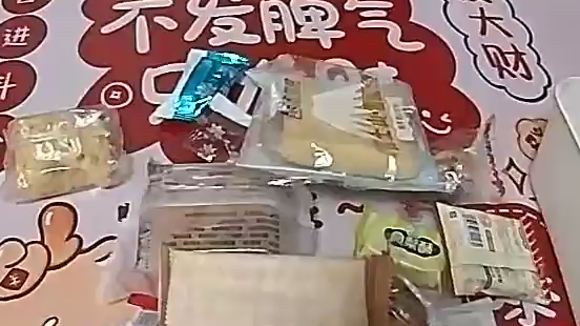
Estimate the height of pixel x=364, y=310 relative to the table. ~4.1 cm
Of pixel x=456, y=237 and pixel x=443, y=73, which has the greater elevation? pixel x=456, y=237
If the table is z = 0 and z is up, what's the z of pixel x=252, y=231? ~4.2 cm
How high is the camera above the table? ~34.8 cm
